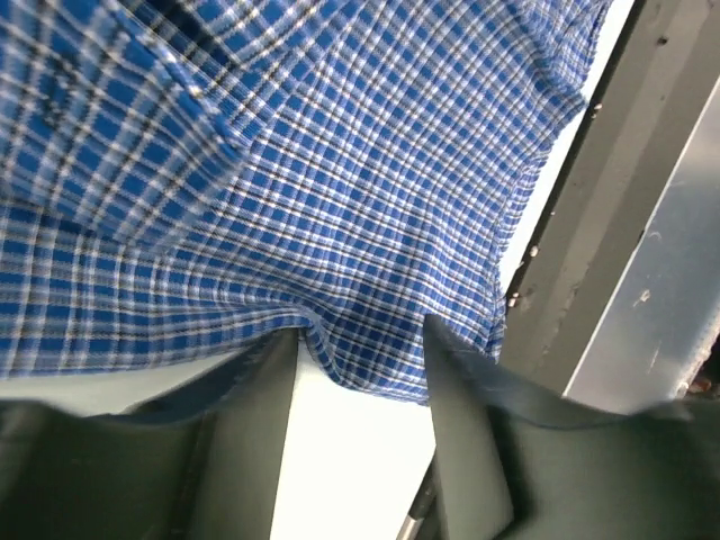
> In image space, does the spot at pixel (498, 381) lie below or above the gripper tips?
Below
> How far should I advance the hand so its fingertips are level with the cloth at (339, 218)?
Approximately 0.029 meters
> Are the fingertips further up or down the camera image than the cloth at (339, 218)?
Down
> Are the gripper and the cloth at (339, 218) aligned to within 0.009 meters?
No
